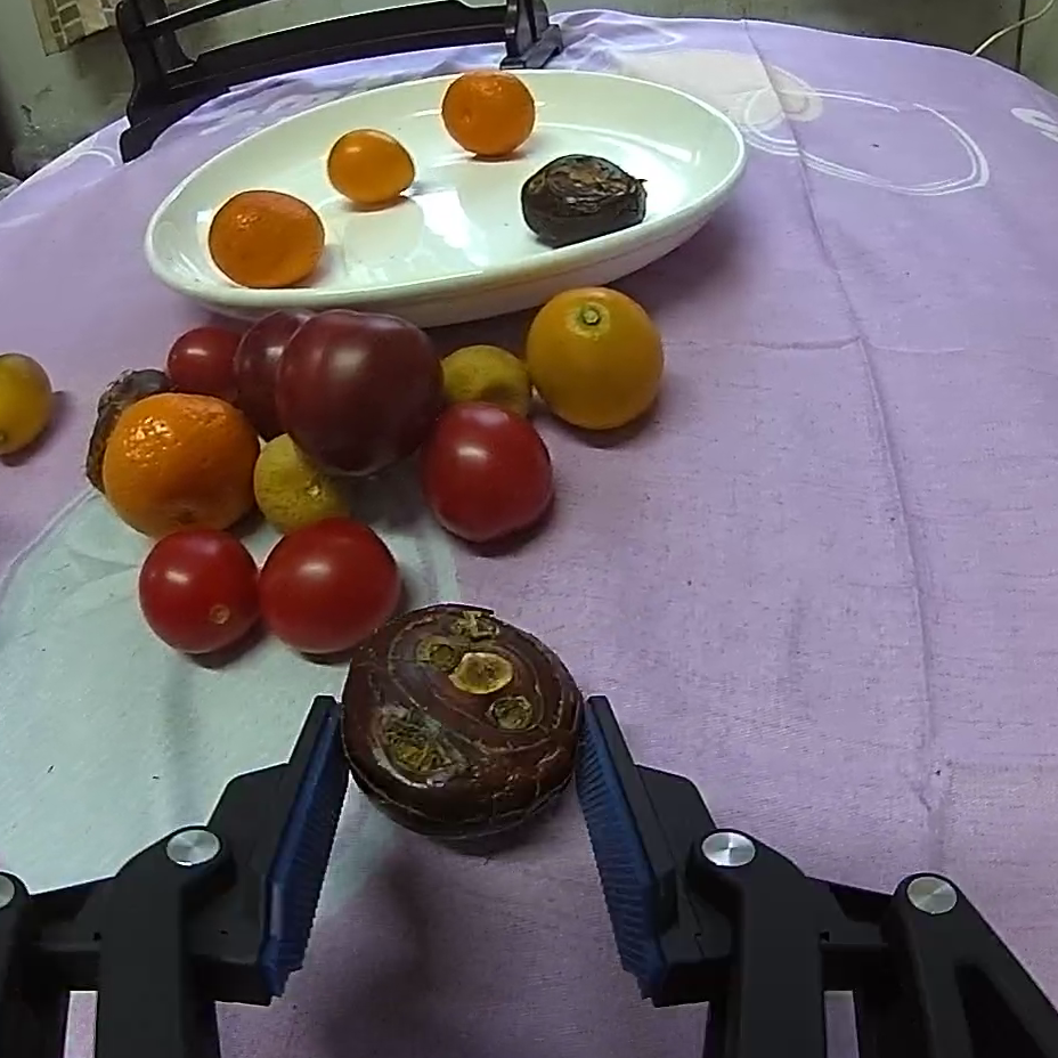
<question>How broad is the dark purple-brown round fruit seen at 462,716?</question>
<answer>~3.8 cm</answer>
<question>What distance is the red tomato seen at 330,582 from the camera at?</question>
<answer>~14.5 cm</answer>
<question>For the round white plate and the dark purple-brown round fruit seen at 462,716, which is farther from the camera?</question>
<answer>the round white plate</answer>
